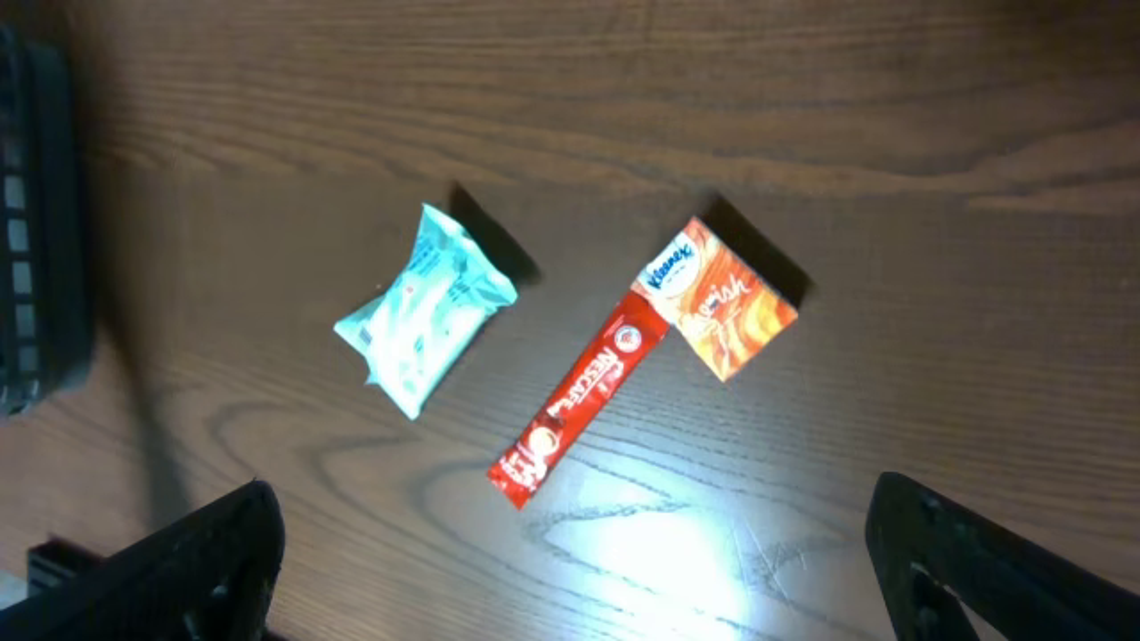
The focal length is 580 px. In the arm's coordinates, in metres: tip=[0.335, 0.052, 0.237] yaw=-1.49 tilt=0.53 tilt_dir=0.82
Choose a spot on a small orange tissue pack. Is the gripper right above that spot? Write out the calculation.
Small orange tissue pack: at (702, 287)
Spot straight below the gripper: (721, 369)
Gap right in the picture ≈ -0.011 m
Gap up in the picture ≈ 0.042 m
Picture right, in the arm's axes = (cos(yaw), sin(yaw)) = (cos(-1.49), sin(-1.49)) = (0.081, -0.997)
Picture up, in the arm's axes = (-sin(yaw), cos(yaw)) = (0.997, 0.081)
Move = gap right * picture right + gap up * picture up = -0.011 * (0.081, -0.997) + 0.042 * (0.997, 0.081) = (0.041, 0.014) m
Goal = tip + move = (0.335, 0.052) + (0.041, 0.014) = (0.376, 0.066) m
Length of the move = sqrt(0.041^2 + 0.014^2) = 0.043 m
Lined up (within 0.02 m)? 0.043 >= 0.02, so no
